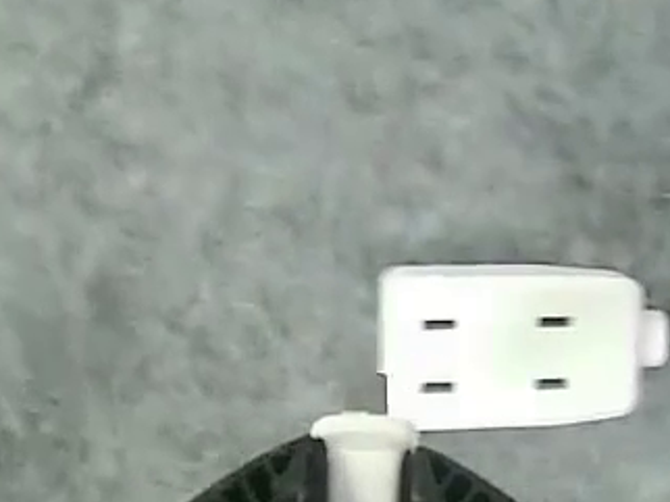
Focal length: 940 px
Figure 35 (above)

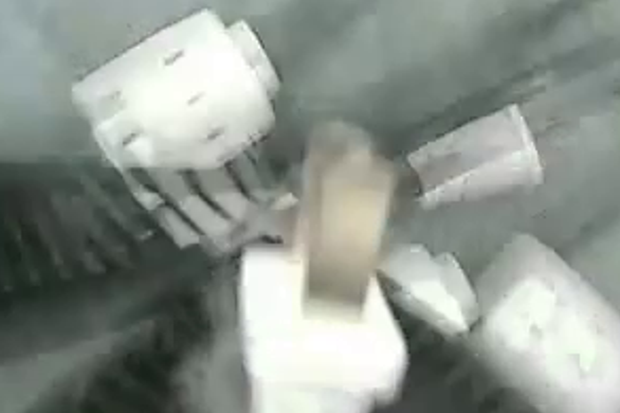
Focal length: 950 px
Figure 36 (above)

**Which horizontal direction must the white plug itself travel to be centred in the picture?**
right

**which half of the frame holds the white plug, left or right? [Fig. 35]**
right

